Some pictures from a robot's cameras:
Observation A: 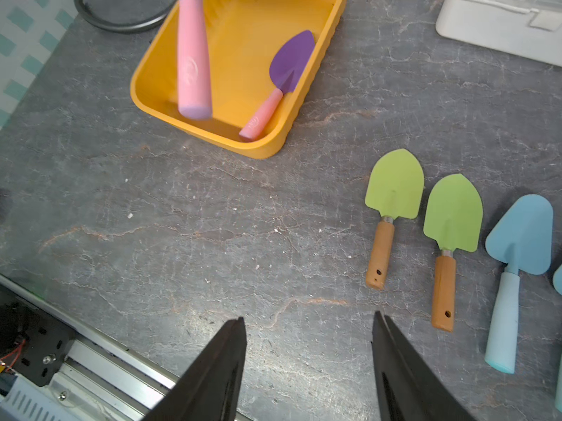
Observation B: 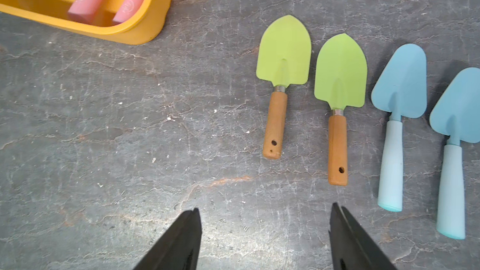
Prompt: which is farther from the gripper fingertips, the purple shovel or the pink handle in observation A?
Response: The purple shovel.

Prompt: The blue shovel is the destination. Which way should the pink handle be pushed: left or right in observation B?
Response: Right.

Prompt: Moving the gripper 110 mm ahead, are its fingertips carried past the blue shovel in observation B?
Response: No.

